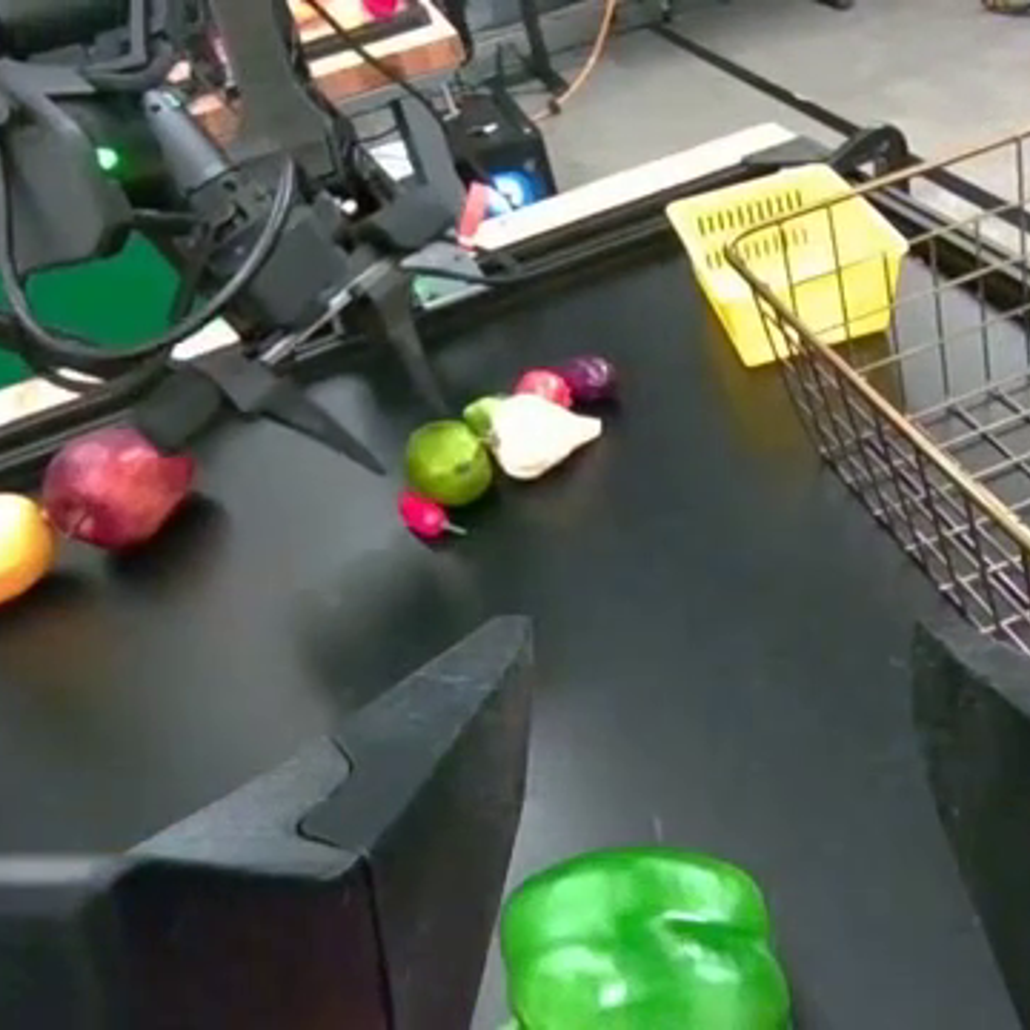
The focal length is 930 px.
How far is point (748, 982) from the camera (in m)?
0.238
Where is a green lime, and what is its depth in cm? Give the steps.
Position in the image: (447, 456)
Opposite edges: (407, 463), (490, 463)
Size in pixels = 490 - 407 = 83 px
Real size ≈ 4.4 cm
Depth = focal length × real size / size in pixels = 930 × 4.4 / 83 = 49.3 cm
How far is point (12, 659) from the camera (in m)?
0.497
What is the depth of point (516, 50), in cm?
372.2
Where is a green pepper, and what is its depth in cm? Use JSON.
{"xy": [639, 954], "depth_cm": 23.7}
